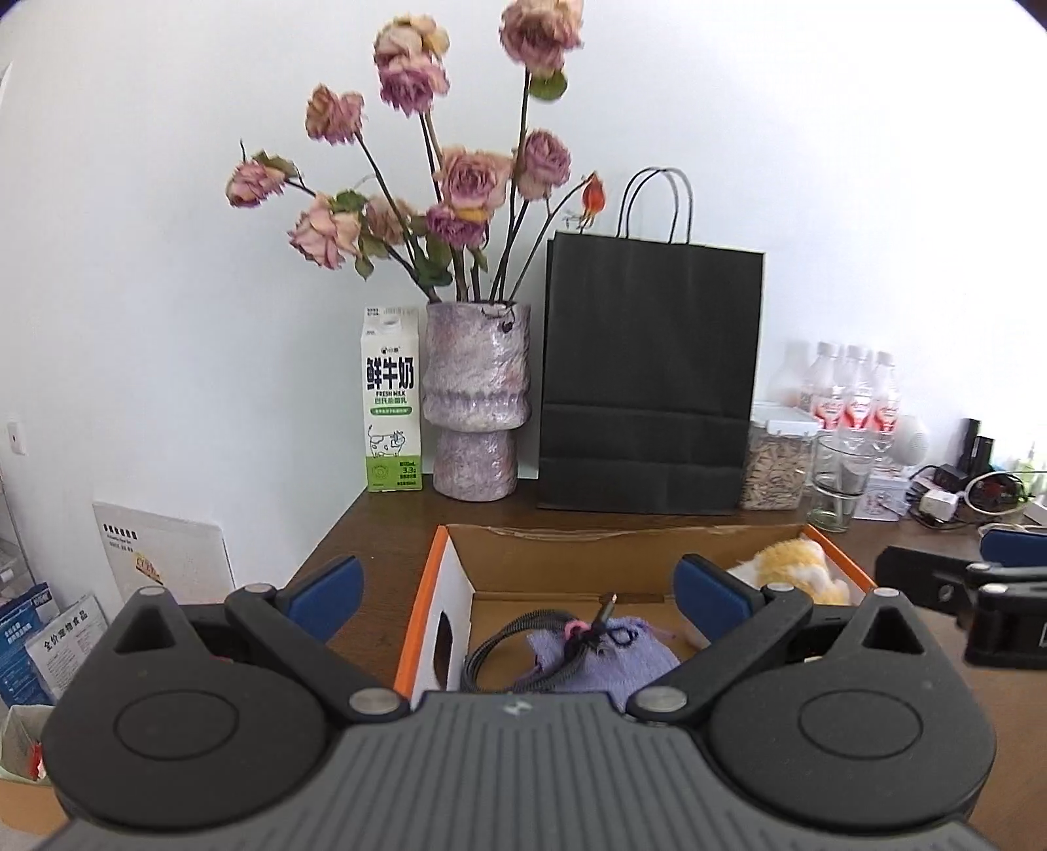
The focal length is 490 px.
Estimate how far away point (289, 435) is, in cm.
71.1
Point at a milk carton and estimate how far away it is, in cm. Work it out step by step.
Pixel: (390, 407)
Edges: (389, 307), (393, 492)
Span in pixels = √((393 − 389)² + (492 − 307)²) = 185 px
True span ≈ 23.6 cm
Depth = focal length × true span / span in pixels = 490 × 23.6 / 185 = 62.5 cm
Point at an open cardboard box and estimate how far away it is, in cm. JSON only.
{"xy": [587, 536], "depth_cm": 39.0}
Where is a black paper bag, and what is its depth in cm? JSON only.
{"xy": [650, 373], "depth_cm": 55.0}
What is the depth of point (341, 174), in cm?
59.2
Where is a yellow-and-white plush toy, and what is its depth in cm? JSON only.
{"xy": [796, 570], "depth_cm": 28.1}
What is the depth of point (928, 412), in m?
0.634
